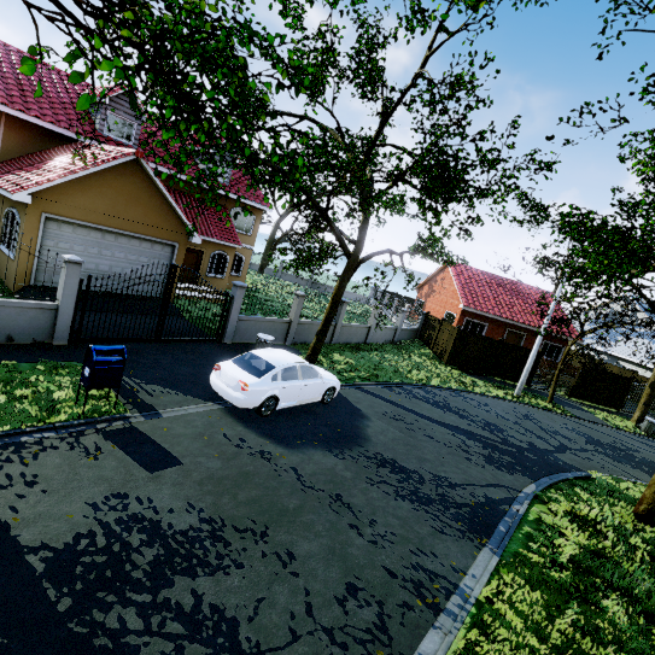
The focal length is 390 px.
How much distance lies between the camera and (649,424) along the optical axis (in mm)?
22776

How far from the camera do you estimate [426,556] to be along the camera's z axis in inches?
277

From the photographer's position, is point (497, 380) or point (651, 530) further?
point (497, 380)

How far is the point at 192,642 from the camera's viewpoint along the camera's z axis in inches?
174

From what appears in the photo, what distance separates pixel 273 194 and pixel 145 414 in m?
37.0

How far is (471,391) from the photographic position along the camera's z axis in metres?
20.4

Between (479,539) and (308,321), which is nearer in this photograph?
(479,539)

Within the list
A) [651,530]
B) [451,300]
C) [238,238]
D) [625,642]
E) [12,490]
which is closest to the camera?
[12,490]

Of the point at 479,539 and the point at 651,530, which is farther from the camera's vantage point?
the point at 651,530

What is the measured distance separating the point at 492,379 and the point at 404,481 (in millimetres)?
17920

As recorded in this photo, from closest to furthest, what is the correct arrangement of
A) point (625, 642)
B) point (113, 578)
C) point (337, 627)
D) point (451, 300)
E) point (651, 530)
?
point (113, 578), point (337, 627), point (625, 642), point (651, 530), point (451, 300)

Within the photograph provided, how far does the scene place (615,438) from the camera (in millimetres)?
19958

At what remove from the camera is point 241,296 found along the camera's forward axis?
15178 millimetres

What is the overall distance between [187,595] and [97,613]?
1.01 m

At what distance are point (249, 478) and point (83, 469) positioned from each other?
2.88 m

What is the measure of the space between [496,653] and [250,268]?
43271 mm

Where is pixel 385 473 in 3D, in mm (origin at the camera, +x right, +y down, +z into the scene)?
(1399, 3536, 9462)

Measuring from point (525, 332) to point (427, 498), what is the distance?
26.2m

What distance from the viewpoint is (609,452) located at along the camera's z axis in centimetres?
1706

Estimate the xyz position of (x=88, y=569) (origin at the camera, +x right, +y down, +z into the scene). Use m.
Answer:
(-3.01, 3.05, 4.85)

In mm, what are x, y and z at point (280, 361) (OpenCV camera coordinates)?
(-1331, 946, 10868)

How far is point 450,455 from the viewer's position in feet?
38.3

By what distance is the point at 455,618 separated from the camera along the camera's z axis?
5.95 meters
